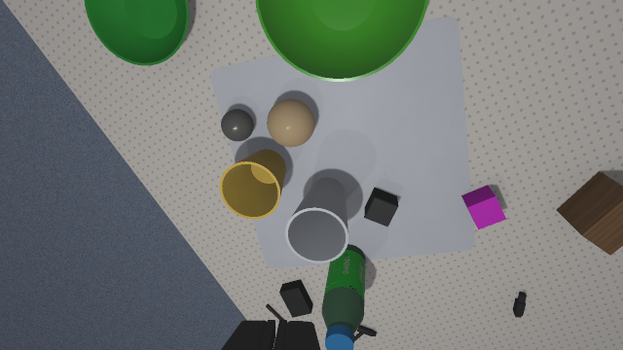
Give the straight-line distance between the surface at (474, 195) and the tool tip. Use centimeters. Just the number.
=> 41.5
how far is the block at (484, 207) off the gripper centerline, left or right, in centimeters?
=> right 20.0
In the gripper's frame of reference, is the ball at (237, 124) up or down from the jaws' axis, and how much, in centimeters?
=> up 4.2
